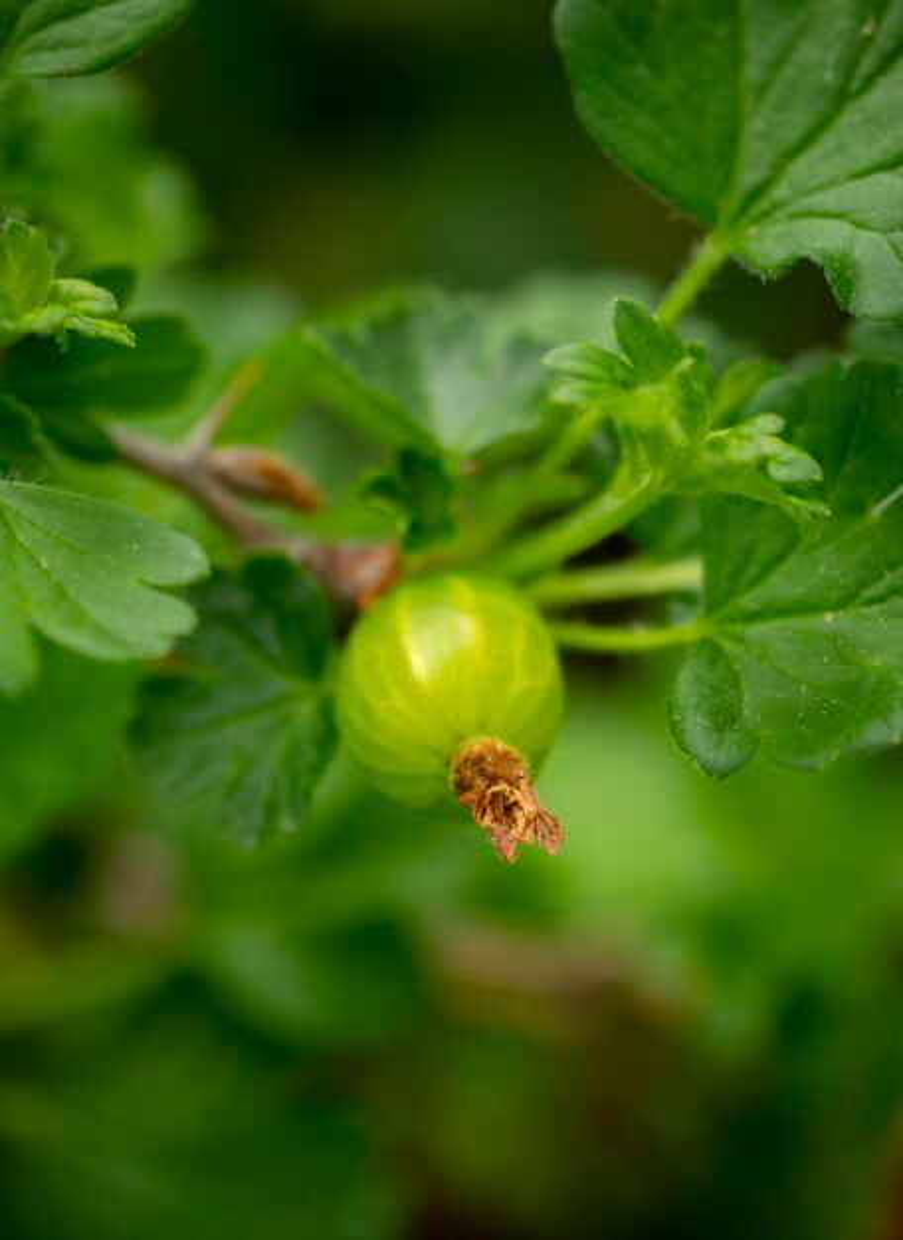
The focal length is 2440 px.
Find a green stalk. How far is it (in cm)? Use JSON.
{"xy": [616, 583], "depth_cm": 14.3}
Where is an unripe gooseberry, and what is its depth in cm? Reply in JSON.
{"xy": [456, 702], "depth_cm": 12.8}
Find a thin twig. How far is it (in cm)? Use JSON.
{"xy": [252, 533], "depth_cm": 15.3}
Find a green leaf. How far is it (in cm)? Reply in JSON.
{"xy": [246, 702], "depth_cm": 14.0}
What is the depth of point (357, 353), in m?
0.147
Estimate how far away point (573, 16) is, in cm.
13.6
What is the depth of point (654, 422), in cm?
12.3
